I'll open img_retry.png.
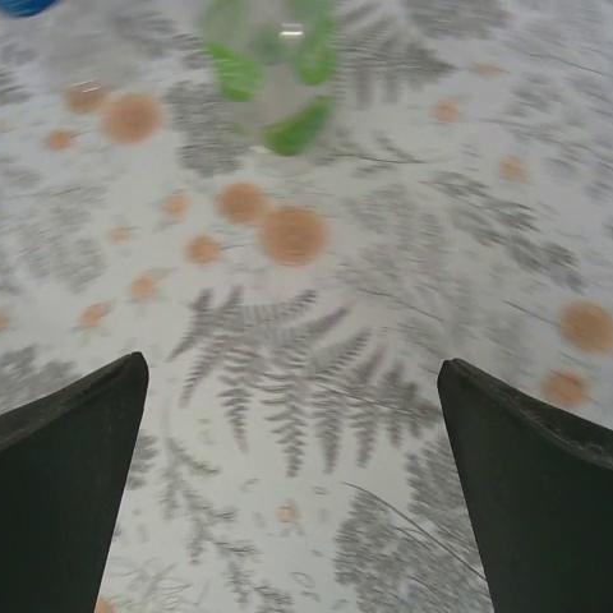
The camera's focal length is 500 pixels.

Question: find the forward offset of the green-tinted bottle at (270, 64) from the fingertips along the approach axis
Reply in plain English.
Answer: To be level with the green-tinted bottle at (270, 64), the gripper must still advance 21.5 cm.

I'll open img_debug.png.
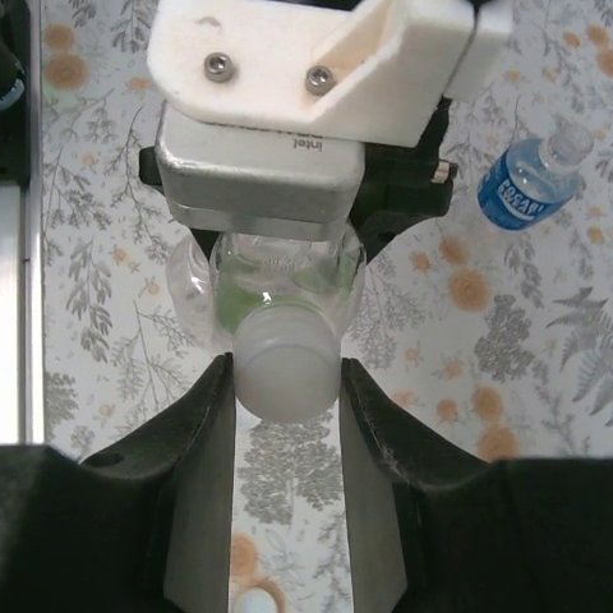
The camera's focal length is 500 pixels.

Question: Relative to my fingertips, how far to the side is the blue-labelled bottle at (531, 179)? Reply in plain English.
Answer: The horizontal offset in the image from the tool tip to the blue-labelled bottle at (531, 179) is 17.6 cm to the right.

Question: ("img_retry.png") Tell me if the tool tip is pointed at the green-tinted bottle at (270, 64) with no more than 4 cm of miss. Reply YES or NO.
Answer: YES

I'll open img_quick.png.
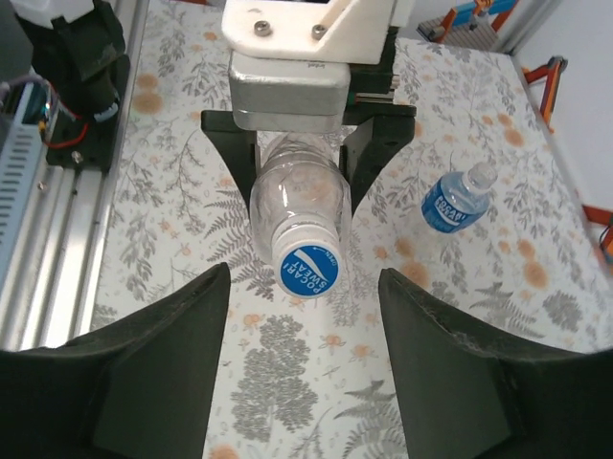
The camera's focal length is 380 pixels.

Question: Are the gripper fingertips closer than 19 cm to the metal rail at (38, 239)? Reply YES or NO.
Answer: NO

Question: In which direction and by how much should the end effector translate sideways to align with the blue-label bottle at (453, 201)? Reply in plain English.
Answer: Measured left/right from the fingertips, the blue-label bottle at (453, 201) sits 15.9 cm to the right.

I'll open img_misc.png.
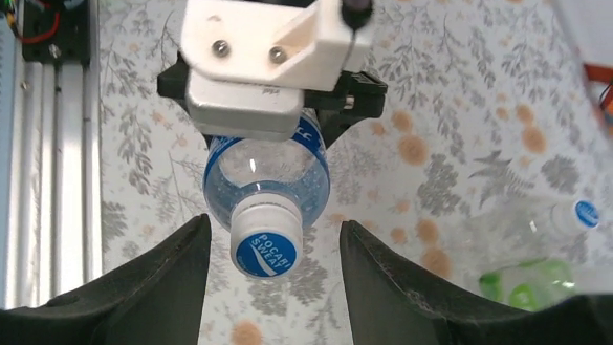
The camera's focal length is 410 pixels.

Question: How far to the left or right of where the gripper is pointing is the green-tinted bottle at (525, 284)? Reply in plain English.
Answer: The side offset from the fingertips to the green-tinted bottle at (525, 284) works out to 24.5 cm to the right.

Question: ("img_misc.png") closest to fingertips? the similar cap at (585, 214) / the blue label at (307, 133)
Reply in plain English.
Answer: Between the similar cap at (585, 214) and the blue label at (307, 133), the closer to the fingers is the blue label.

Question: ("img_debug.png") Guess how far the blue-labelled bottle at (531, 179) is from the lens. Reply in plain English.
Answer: The camera depth at the blue-labelled bottle at (531, 179) is 37.4 cm.

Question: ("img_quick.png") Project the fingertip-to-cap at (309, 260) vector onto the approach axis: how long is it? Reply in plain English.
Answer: The cap at (309, 260) lies ahead of the gripper tips, along the gripper axis, by 0.9 cm.

